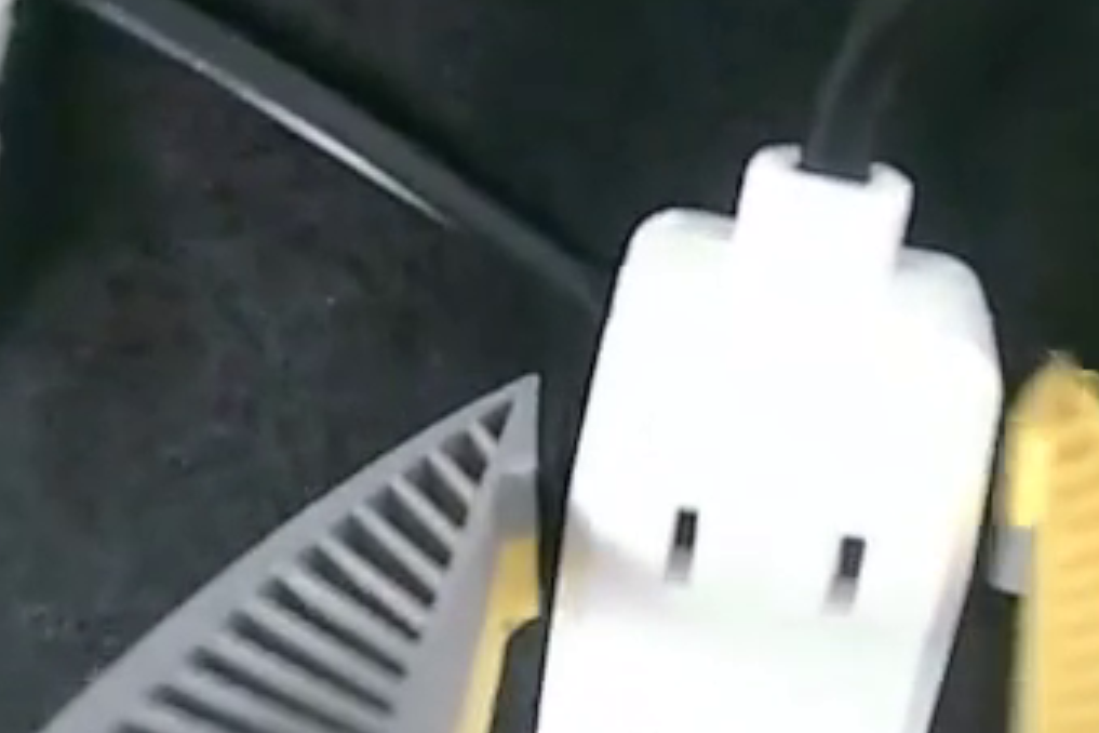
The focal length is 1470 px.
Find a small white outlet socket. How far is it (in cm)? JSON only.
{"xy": [750, 640], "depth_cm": 10.5}
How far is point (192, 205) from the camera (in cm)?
12.2
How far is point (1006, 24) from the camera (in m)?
0.118
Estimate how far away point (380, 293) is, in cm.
12.4
